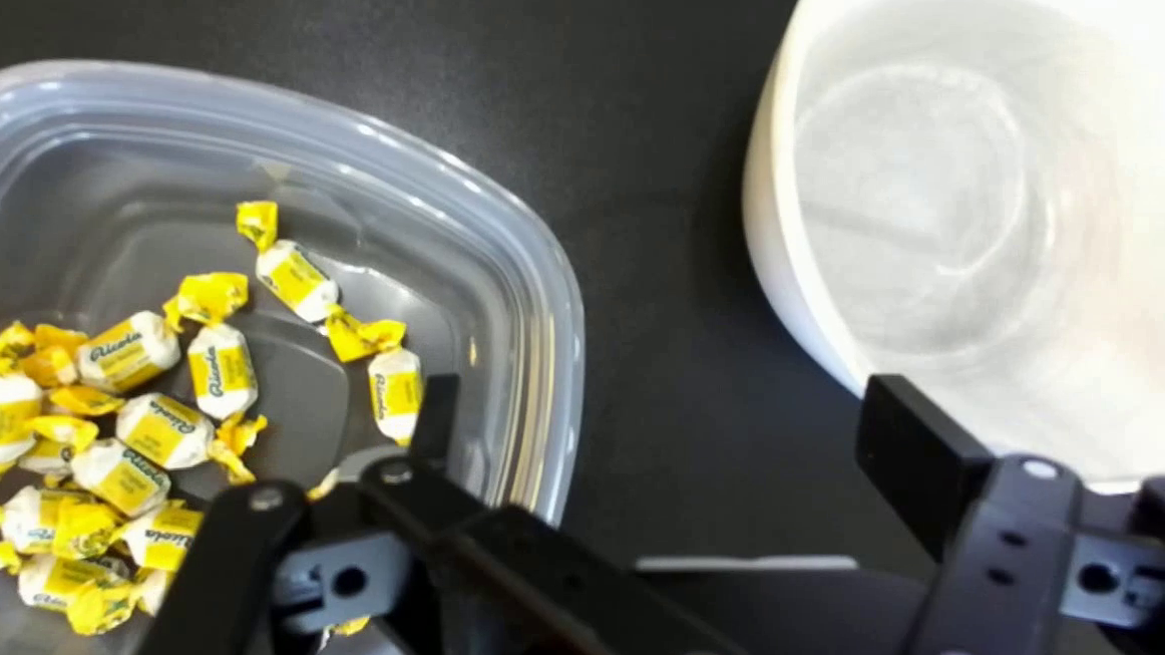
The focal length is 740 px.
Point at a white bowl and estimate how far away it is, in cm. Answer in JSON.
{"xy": [923, 176], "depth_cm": 24.9}
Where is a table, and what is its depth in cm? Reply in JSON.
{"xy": [663, 176], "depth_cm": 24.7}
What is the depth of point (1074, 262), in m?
0.248
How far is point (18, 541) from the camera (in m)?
0.201
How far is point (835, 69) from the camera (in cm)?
23.5
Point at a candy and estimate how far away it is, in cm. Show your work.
Pixel: (128, 473)
Endpoints: (82, 452), (163, 504)
Size in pixels = √((163 - 82)² + (504 - 452)²) = 96 px
Real size ≈ 2.7 cm
Depth = focal length · real size / size in pixels = 740 · 2.7 / 96 = 20.8 cm
